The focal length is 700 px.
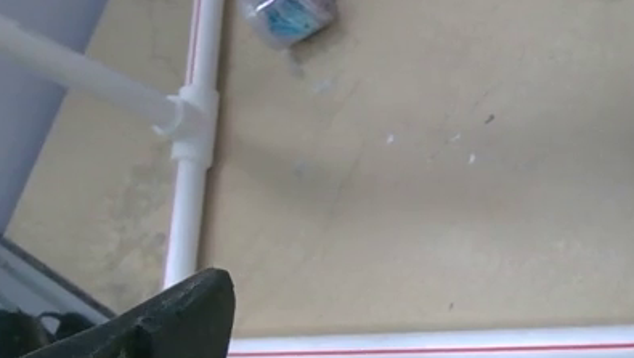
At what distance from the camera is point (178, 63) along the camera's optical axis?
2.251 ft

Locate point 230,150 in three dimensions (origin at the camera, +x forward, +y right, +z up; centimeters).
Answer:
(61.4, -7.0, 2.4)

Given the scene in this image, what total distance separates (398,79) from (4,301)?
46.4 cm

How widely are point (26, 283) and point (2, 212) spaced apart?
118 mm

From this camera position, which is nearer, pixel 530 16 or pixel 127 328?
pixel 127 328

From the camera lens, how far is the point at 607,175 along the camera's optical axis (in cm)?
41.1

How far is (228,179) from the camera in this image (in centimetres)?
60.6

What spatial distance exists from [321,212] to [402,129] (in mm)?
89

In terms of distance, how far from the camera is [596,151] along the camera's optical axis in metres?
0.42

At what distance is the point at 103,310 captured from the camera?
655mm

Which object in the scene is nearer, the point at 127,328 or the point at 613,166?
the point at 127,328

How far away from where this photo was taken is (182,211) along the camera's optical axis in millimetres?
594

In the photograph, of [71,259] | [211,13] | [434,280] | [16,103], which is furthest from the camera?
[16,103]

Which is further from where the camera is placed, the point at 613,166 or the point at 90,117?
the point at 90,117

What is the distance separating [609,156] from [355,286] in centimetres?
19.9

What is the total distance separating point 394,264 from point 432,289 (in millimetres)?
37

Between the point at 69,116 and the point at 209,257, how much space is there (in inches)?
10.55

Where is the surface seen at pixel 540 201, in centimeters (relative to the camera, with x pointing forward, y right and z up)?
(43.3, 14.4, -1.4)

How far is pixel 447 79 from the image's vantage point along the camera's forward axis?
1.647 feet

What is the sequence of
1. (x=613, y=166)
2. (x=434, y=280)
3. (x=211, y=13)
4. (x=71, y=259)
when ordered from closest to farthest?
(x=613, y=166), (x=434, y=280), (x=211, y=13), (x=71, y=259)

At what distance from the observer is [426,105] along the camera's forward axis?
507 mm

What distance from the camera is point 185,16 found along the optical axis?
700 mm

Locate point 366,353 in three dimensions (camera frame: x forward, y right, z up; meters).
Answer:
(0.450, 0.033, -0.113)
